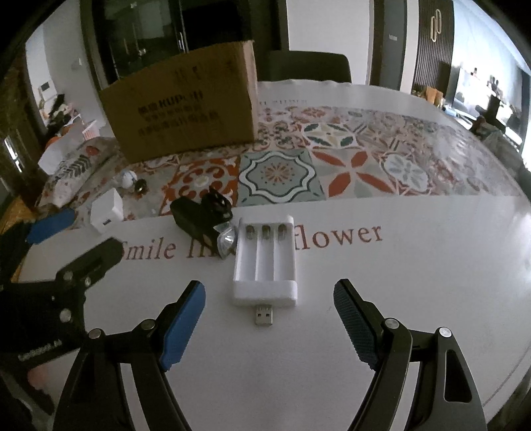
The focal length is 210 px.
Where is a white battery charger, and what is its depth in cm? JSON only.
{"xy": [264, 260], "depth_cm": 15.9}
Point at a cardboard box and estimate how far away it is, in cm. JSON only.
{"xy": [185, 103], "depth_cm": 21.8}
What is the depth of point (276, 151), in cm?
26.2
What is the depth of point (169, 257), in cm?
17.2
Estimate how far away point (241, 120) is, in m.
0.247
